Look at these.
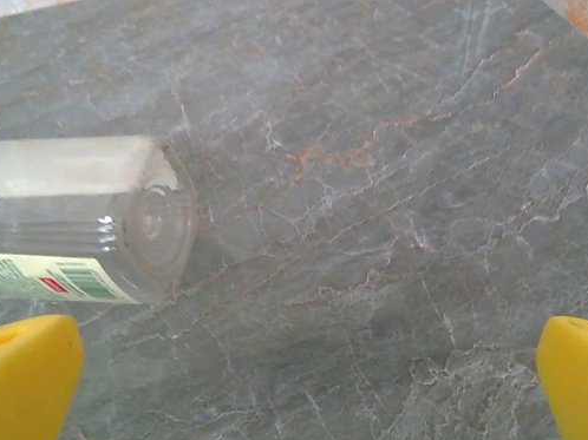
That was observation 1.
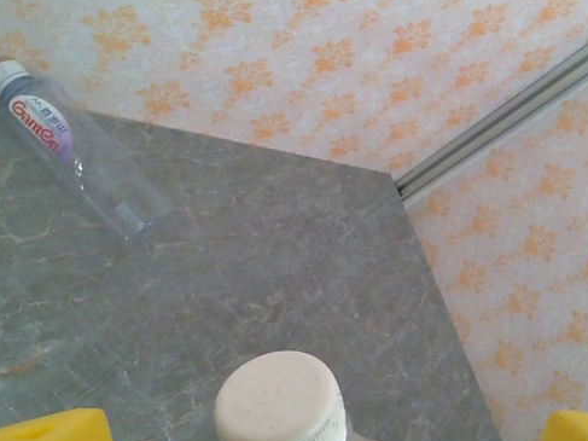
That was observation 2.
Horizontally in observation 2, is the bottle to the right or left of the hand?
left

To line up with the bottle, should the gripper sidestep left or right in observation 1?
left

